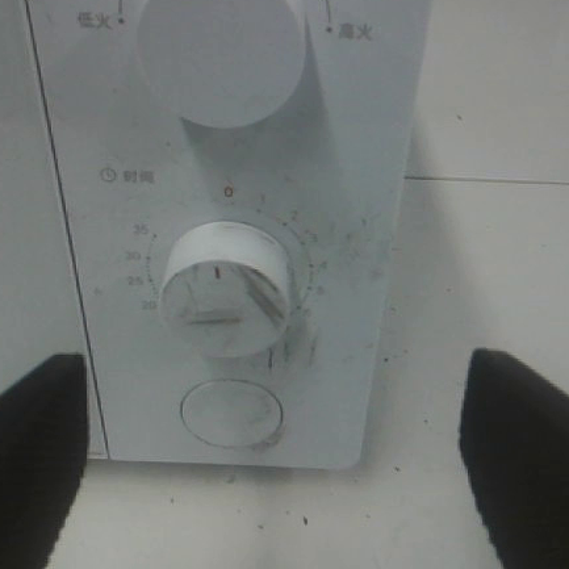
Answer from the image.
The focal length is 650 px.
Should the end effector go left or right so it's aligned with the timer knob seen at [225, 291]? left
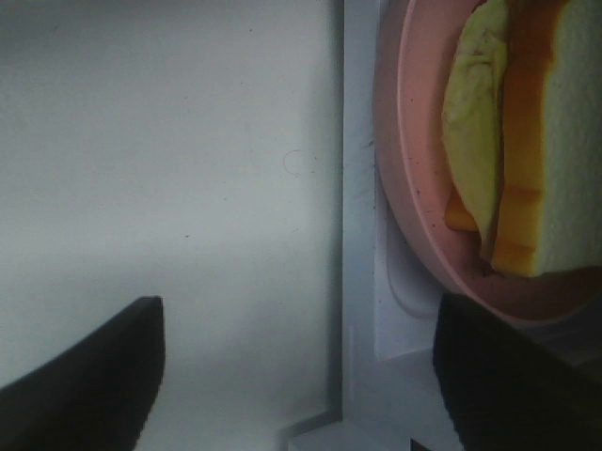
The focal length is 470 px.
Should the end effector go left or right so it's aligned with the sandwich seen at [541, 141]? right
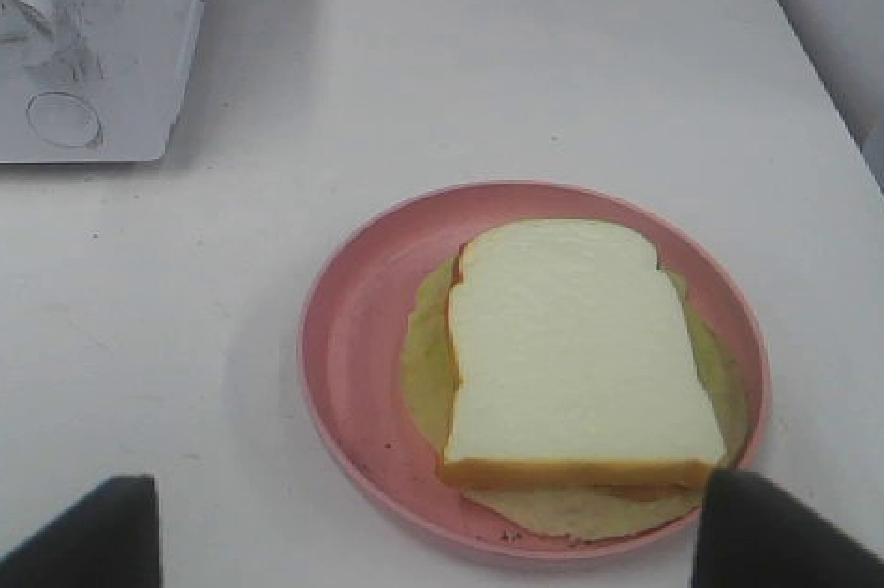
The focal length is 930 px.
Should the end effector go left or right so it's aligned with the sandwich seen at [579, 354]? right
